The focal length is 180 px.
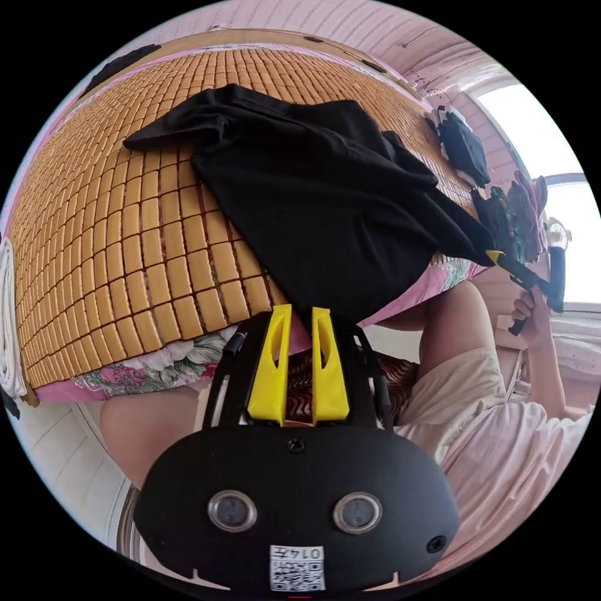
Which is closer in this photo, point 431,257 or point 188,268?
point 188,268

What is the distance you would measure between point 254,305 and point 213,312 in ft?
0.12

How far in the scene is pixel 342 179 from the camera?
0.16m

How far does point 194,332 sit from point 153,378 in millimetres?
78

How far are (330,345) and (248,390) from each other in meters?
0.04

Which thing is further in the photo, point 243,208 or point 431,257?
point 431,257

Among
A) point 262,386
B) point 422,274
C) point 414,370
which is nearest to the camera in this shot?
point 262,386

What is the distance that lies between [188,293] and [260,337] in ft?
0.28

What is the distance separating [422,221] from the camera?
0.641 feet

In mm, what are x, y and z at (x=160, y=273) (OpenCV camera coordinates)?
(-123, -28, 121)

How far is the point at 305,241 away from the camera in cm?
16.0

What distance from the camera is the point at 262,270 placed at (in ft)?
0.50

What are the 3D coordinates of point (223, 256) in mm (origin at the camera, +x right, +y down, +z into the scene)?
(-69, -43, 140)

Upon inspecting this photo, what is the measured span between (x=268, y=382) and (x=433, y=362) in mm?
341

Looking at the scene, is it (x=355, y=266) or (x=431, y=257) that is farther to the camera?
(x=431, y=257)

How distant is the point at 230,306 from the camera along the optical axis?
14.3 cm

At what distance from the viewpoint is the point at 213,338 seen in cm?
14.3

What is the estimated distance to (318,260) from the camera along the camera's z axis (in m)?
0.16

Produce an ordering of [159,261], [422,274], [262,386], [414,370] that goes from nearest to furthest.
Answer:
1. [262,386]
2. [159,261]
3. [422,274]
4. [414,370]

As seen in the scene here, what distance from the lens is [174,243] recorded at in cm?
12.5

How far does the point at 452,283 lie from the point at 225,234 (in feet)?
1.41

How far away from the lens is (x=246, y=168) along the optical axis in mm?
135

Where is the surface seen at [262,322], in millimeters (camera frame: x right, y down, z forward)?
(-24, 9, 104)
